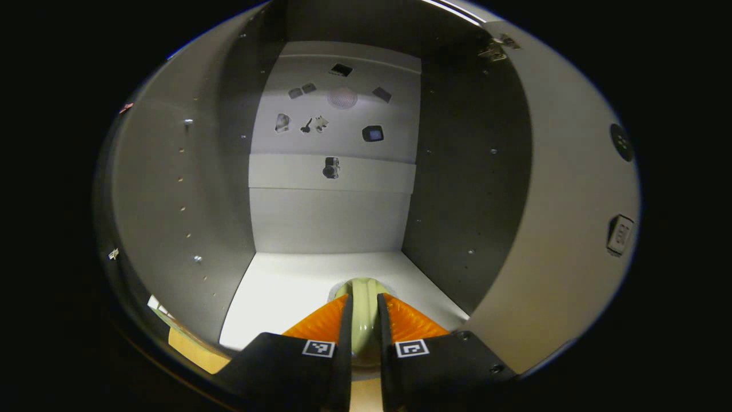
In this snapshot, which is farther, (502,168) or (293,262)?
(293,262)

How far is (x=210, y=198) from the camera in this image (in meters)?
0.17

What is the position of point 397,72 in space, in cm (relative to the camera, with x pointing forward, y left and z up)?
(32.0, -8.0, 37.1)

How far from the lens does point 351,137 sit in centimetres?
34.4

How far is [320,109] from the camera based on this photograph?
1.031 ft

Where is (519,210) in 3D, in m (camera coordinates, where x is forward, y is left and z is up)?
(0.149, -0.172, -0.003)

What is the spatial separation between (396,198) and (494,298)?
30.0 cm

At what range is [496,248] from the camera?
17.9 centimetres

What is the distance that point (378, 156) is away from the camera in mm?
365

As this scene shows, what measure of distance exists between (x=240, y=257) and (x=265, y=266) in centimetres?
6.1

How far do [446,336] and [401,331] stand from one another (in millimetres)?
27

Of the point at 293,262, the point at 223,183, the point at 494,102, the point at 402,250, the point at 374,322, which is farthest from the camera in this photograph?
the point at 402,250

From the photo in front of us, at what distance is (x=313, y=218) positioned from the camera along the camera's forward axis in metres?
0.37

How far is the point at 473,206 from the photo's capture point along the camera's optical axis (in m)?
0.23

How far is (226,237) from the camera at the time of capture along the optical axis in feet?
0.71

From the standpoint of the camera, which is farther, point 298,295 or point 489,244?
point 298,295

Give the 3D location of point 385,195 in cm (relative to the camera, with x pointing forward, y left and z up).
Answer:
(39.0, -4.6, 3.1)

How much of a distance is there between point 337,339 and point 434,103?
16.60 inches

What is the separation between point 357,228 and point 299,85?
0.38m

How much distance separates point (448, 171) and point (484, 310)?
0.25 metres

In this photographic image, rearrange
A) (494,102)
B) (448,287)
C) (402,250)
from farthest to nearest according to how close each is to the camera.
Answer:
(402,250) → (448,287) → (494,102)

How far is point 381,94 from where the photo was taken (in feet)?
1.08

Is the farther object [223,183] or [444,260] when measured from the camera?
[444,260]
